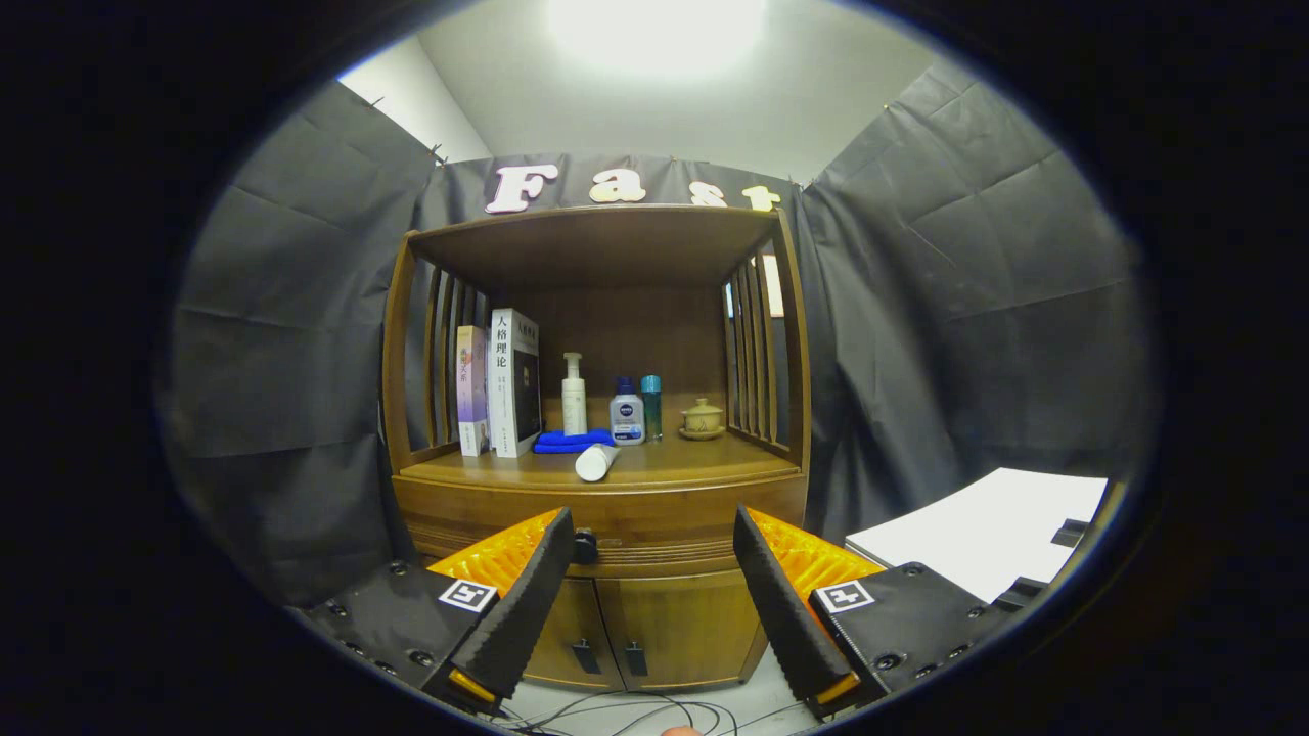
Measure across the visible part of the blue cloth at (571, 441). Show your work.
Physical size ~ 13.2 cm
Edge pixels: (534, 444), (612, 439)
Size in the image = sqrt((612 - 534)**2 + (444 - 439)**2) = 78 px
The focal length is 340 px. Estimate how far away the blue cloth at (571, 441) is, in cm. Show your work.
Distance from the camera = focal length * physical size / size in the image = 340 * 13.2 / 78 = 57.5 cm
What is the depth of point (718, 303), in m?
0.730
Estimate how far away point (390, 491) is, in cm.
65.5
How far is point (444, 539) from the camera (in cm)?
32.7
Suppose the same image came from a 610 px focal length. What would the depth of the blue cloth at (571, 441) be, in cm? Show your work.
Distance from the camera = focal length * physical size / size in the image = 610 * 13.2 / 78 = 103.2 cm
